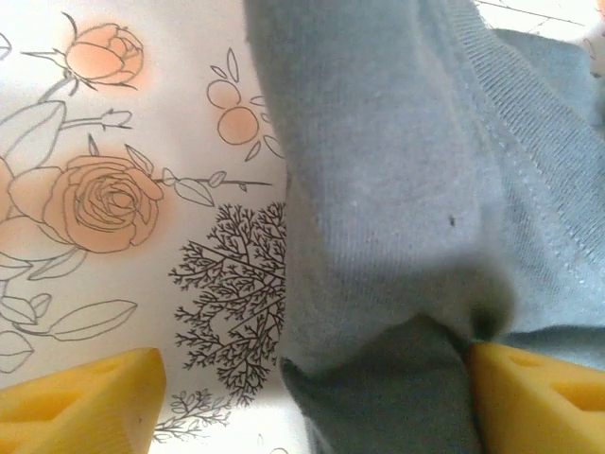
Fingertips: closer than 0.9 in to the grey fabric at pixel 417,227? no
